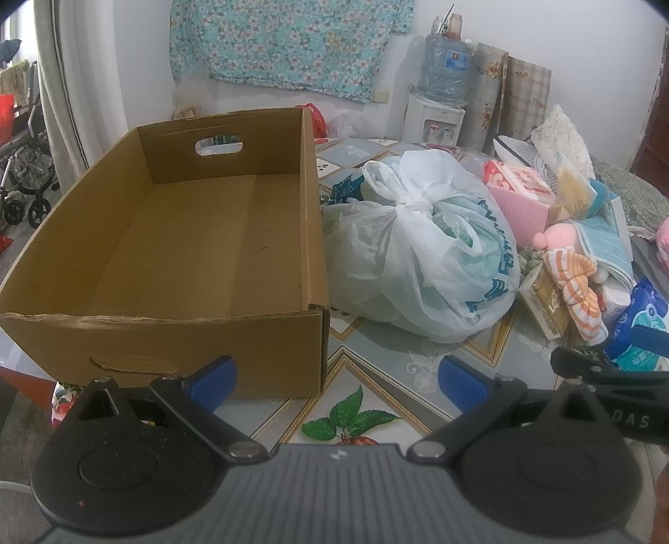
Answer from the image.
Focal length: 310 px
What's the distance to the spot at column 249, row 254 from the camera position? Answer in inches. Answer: approximately 13.8 in
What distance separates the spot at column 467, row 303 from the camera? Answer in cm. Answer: approximately 26.3 cm
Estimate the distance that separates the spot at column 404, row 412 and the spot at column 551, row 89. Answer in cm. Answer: approximately 219.5 cm
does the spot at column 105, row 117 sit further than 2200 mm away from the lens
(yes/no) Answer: no
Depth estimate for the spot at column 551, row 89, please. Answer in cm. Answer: approximately 135.5 cm
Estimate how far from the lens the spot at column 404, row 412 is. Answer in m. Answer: approximately 0.241 m
